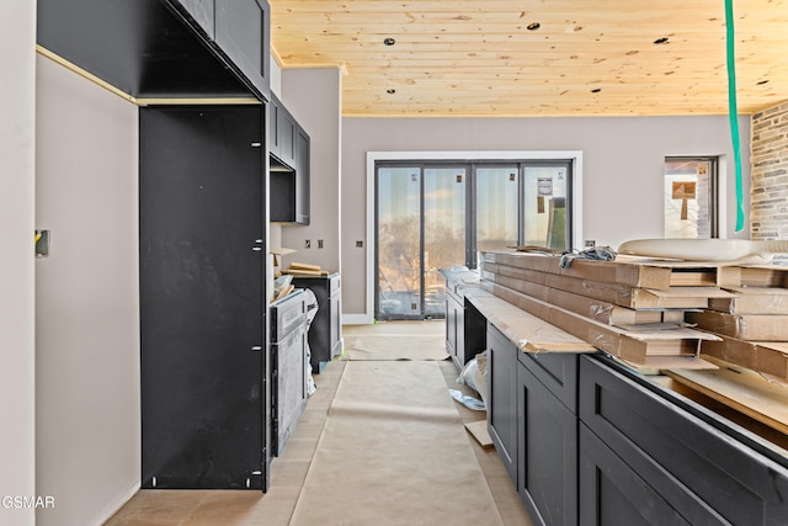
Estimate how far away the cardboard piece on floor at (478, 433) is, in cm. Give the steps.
Endpoints: (476, 420), (484, 448)
True span ≈ 16.9 cm
Span in the image = √((484 − 476)² + (448 − 420)²) = 29 px
Focal length ≈ 430 px
Depth = focal length × true span ÷ span in the image = 430 × 16.9 ÷ 29 = 250.6 cm
